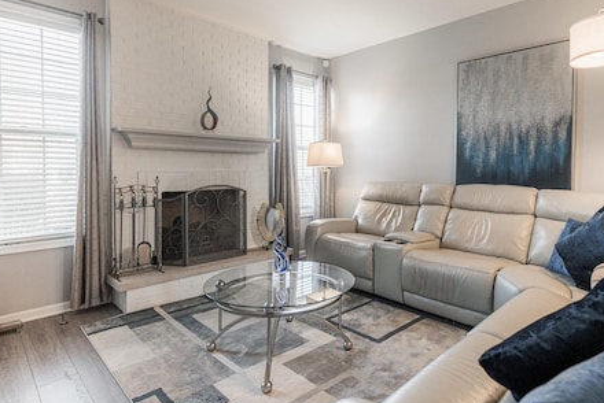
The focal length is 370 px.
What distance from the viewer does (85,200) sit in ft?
10.9

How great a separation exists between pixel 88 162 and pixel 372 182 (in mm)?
2816

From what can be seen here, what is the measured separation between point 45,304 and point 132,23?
2471 mm

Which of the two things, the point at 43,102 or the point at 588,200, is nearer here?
the point at 588,200

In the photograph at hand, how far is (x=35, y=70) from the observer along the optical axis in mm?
3171

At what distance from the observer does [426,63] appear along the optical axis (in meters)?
3.91

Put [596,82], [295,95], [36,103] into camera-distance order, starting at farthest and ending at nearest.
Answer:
[295,95]
[36,103]
[596,82]

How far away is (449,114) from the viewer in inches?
148

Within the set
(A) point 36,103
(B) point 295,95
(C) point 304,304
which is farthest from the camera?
(B) point 295,95

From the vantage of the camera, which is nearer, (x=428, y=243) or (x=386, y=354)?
(x=386, y=354)

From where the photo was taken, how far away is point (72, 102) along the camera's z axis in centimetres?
333

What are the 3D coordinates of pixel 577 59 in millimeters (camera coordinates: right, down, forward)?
(1476, -760, 1742)

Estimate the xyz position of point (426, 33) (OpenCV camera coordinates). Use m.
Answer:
(1.41, -1.90, 3.88)

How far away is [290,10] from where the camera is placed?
3.55 metres

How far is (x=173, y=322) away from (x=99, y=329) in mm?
496

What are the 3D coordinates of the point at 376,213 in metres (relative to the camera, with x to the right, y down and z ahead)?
(0.86, 0.12, 4.06)

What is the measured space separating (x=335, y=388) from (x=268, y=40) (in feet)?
12.4

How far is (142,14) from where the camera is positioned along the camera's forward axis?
137 inches

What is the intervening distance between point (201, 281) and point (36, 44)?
7.75 feet

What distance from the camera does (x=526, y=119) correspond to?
310 cm

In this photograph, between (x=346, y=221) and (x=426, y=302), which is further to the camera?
(x=346, y=221)

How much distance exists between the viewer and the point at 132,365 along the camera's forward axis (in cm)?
246

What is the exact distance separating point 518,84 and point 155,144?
3.42 metres
